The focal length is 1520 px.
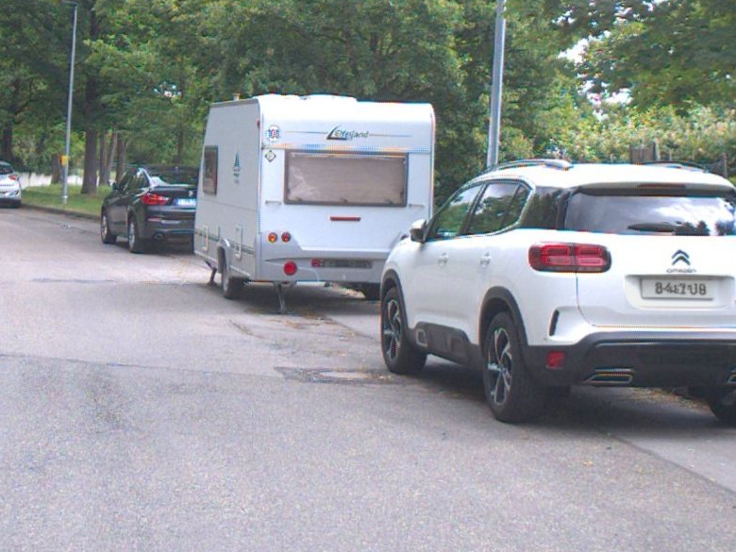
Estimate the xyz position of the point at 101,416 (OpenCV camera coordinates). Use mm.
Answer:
(-1736, 878, 9876)

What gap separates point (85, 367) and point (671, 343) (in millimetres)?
4814

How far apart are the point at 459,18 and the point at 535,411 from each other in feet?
56.3

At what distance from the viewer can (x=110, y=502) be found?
7.24 m

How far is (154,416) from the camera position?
32.2 ft

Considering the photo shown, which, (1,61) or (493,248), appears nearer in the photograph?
(493,248)

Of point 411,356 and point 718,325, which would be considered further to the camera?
point 411,356

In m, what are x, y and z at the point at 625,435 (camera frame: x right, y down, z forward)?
(1.60, 0.95, 9.93)

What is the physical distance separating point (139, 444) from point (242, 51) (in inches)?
773

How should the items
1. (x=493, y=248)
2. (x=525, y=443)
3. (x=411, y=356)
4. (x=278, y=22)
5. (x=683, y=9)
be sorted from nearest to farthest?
(x=525, y=443), (x=493, y=248), (x=411, y=356), (x=683, y=9), (x=278, y=22)

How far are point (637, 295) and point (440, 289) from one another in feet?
7.94

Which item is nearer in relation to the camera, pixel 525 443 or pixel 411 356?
pixel 525 443

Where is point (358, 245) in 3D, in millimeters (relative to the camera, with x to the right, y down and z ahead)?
(-120, -336, 18093)

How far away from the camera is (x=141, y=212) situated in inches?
1105

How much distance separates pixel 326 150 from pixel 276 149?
61cm

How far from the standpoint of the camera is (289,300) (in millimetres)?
19547

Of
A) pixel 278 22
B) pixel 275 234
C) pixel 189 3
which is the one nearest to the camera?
pixel 275 234

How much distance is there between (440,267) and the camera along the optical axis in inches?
470

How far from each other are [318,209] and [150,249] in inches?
498

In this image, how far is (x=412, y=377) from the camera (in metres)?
12.4

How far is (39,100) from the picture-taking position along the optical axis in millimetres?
59658

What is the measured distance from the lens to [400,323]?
13.0 meters

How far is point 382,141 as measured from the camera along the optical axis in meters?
18.1
